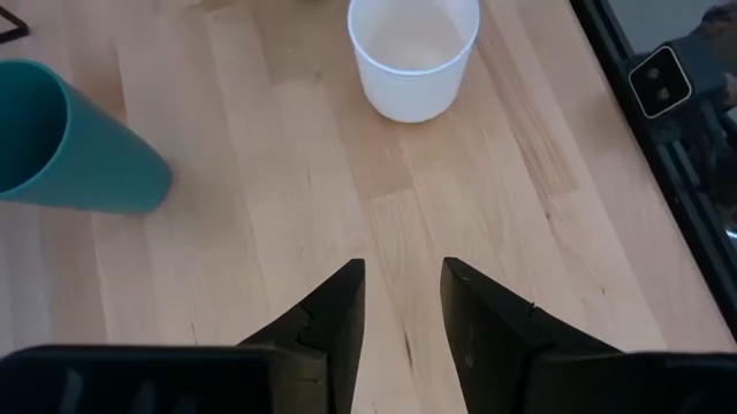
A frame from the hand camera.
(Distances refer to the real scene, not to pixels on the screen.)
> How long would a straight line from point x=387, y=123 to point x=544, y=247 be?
165 mm.
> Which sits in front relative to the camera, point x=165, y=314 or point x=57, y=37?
Point x=165, y=314.
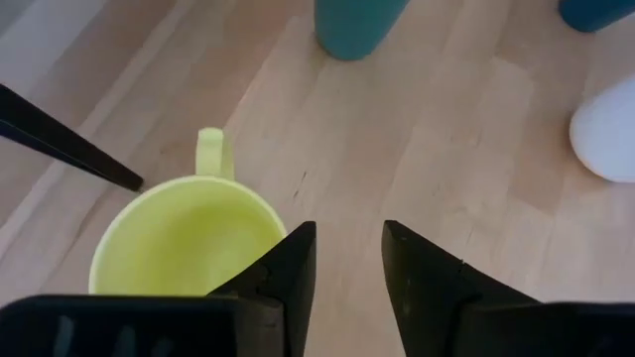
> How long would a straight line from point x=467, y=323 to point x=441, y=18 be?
328 mm.
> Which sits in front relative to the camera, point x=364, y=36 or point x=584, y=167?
Point x=364, y=36.
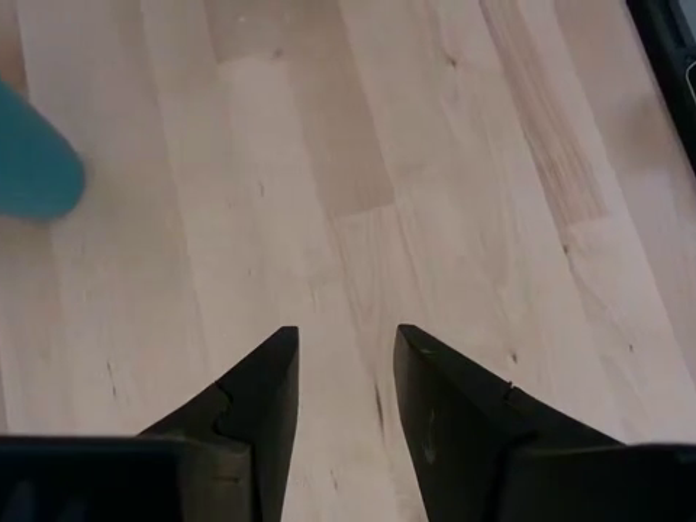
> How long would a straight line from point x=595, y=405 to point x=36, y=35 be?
459 mm.
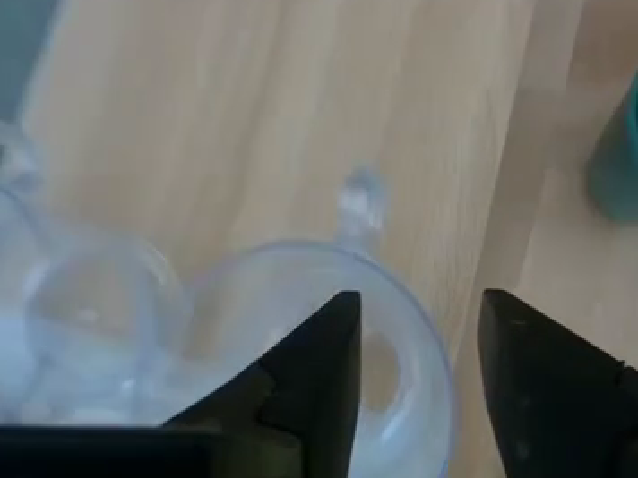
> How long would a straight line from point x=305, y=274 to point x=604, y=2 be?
290 mm.
